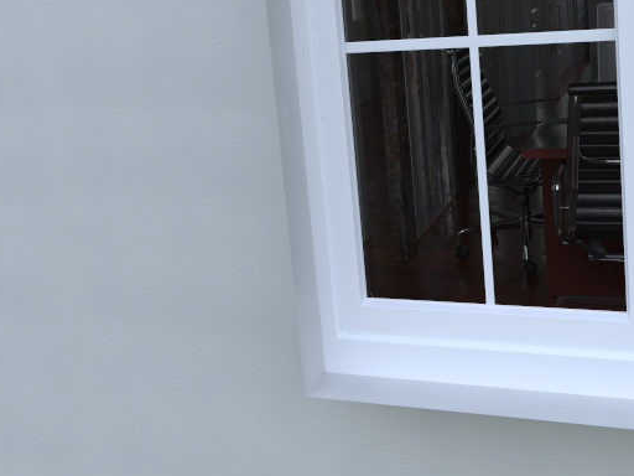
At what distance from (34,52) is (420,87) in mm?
3262

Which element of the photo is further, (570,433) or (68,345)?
(68,345)

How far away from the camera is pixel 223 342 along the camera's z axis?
2.74m

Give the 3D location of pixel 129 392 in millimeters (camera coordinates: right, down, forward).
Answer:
(-492, 403, 2892)

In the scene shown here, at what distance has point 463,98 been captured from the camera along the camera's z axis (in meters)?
5.01

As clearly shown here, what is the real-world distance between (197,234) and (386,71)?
2.62 meters

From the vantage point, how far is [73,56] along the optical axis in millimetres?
2648

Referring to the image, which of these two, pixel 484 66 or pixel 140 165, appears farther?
pixel 484 66

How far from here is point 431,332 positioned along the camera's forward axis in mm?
2402

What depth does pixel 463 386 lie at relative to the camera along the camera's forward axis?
2387 millimetres

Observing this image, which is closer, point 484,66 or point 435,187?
point 435,187

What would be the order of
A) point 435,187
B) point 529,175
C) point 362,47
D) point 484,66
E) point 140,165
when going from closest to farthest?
point 362,47 < point 140,165 < point 529,175 < point 435,187 < point 484,66

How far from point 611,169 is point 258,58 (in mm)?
1873

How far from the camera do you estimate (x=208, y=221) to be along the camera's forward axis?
2653mm

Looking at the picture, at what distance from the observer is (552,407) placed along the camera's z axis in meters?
2.27

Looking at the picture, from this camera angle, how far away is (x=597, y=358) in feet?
7.47

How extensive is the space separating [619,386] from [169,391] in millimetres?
1132

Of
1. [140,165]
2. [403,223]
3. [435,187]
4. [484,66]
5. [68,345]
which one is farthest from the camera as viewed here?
[484,66]

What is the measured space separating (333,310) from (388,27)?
9.30ft

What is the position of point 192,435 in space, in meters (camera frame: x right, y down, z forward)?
(-0.32, 0.50, 2.86)

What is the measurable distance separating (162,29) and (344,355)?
2.82 ft

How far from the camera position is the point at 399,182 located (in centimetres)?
525

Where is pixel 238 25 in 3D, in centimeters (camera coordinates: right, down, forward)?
(-18, -48, 247)
